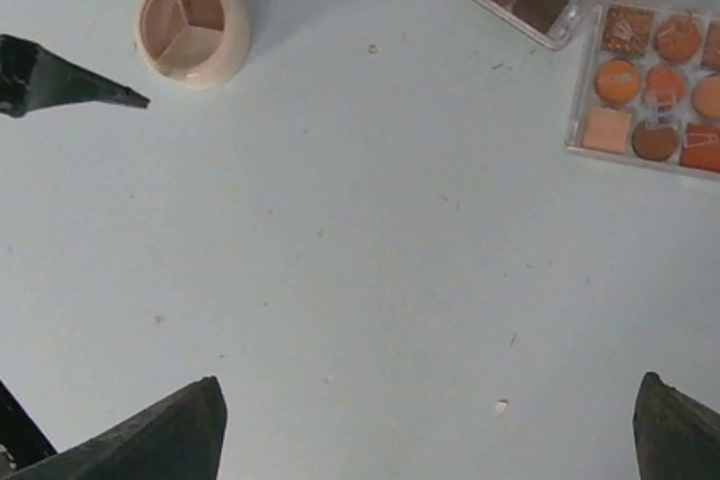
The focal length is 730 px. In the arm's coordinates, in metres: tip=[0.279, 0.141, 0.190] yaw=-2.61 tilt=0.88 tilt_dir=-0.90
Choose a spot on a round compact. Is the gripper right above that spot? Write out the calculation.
Round compact: at (191, 31)
Going straight down, the gripper lands at: (493, 341)
Offset right in the picture ≈ -0.134 m
Offset up in the picture ≈ 0.139 m
Picture right, in the arm's axes = (cos(yaw), sin(yaw)) = (cos(-2.61), sin(-2.61)) = (-0.862, -0.507)
Picture up, in the arm's axes = (-sin(yaw), cos(yaw)) = (0.507, -0.862)
Move = offset right × picture right + offset up × picture up = -0.134 × (-0.862, -0.507) + 0.139 × (0.507, -0.862) = (0.186, -0.052) m
New position = tip + move = (0.279, 0.141) + (0.186, -0.052) = (0.465, 0.089) m
Distance to move = √(0.186² + (-0.052)²) = 0.193 m
Lined up (within 0.02 m)? 0.193 ≥ 0.02, so no
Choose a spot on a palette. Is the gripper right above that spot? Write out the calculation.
Palette: at (673, 56)
Going straight down, the gripper lands at: (493, 341)
Offset right in the picture ≈ 0.075 m
Offset up in the picture ≈ 0.120 m
Picture right, in the arm's axes = (cos(yaw), sin(yaw)) = (cos(-2.61), sin(-2.61)) = (-0.862, -0.507)
Picture up, in the arm's axes = (-sin(yaw), cos(yaw)) = (0.507, -0.862)
Move = offset right × picture right + offset up × picture up = 0.075 × (-0.862, -0.507) + 0.120 × (0.507, -0.862) = (-0.004, -0.141) m
New position = tip + move = (0.279, 0.141) + (-0.004, -0.141) = (0.275, 0.000) m
Distance to move = √((-0.004)² + (-0.141)²) = 0.141 m
Lined up (within 0.02 m)? 0.141 ≥ 0.02, so no
